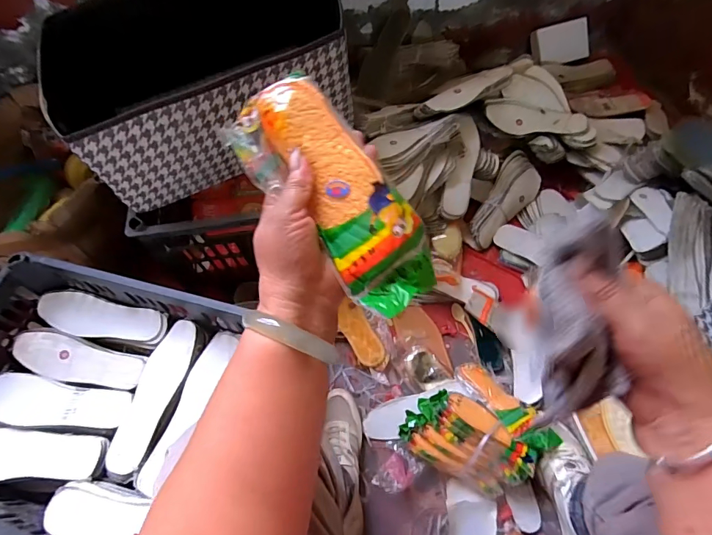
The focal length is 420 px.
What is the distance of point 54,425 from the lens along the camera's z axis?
2.036 ft

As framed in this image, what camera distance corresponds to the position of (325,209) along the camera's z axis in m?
0.316

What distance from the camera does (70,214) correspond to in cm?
72.6

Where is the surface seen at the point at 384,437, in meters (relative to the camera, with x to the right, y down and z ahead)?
(0.049, 0.296, 0.727)

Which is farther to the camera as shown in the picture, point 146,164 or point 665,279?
point 665,279

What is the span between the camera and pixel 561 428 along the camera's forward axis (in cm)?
73.9

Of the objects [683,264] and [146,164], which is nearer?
[146,164]

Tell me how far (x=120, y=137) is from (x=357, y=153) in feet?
1.386

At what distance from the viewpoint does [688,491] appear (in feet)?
0.793

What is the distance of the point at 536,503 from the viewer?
2.311 ft

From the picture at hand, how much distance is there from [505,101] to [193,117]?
27.83 inches

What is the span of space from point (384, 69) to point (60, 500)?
103.3 cm

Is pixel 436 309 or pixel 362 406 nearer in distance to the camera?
pixel 362 406

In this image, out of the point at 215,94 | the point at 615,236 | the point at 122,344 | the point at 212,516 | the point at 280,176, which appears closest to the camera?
the point at 212,516

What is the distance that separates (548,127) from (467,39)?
40.7cm

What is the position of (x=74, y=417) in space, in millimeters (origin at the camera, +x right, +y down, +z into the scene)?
(-426, 226, 632)

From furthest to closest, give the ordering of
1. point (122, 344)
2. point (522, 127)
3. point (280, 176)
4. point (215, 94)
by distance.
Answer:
point (522, 127), point (122, 344), point (215, 94), point (280, 176)

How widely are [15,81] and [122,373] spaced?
0.671 m

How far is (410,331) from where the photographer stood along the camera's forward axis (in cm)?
85.0

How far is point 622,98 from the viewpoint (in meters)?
1.049

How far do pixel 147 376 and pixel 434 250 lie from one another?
58.9cm

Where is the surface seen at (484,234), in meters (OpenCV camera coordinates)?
(0.282, -0.072, 0.915)

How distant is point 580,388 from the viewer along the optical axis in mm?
269
